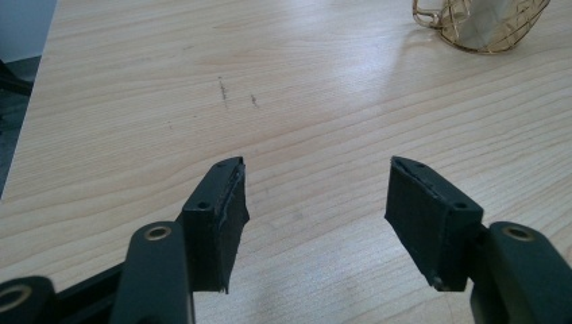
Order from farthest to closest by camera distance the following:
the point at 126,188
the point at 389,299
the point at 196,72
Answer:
the point at 196,72 → the point at 126,188 → the point at 389,299

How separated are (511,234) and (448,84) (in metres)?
0.189

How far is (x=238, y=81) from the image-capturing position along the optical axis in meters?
0.235

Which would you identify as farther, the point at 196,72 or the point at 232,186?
the point at 196,72

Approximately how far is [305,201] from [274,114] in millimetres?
74

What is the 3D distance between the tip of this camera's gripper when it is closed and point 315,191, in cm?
6.1

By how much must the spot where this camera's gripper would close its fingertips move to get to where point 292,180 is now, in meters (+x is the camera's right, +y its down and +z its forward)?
(-0.006, 0.005, 0.064)

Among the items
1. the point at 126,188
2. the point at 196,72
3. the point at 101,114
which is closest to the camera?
the point at 126,188

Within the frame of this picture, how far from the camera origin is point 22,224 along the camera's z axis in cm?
16.6

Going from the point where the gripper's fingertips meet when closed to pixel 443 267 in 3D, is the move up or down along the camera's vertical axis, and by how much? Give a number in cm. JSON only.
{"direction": "down", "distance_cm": 2.1}

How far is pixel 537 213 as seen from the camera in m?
0.157

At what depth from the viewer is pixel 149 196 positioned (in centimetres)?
17.4

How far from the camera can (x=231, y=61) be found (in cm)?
25.2

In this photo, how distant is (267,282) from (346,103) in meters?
0.136

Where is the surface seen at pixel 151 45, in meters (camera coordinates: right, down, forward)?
(-0.125, -0.109, 0.273)

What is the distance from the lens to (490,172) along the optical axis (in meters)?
0.174

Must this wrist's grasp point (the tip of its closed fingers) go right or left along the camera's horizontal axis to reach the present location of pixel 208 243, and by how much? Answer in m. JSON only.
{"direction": "left", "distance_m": 0.029}

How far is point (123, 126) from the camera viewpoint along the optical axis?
8.28 inches

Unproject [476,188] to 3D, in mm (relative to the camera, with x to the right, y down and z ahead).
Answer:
(111, 16, 168)

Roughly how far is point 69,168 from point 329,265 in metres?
0.176

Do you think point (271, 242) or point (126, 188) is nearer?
point (271, 242)

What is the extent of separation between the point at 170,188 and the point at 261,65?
13.0 cm

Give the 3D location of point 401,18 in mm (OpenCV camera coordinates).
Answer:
(113, -139, 282)

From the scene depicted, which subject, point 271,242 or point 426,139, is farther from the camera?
point 426,139

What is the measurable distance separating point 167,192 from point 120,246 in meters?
0.038

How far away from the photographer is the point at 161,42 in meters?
0.274

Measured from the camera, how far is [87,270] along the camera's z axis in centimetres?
14.9
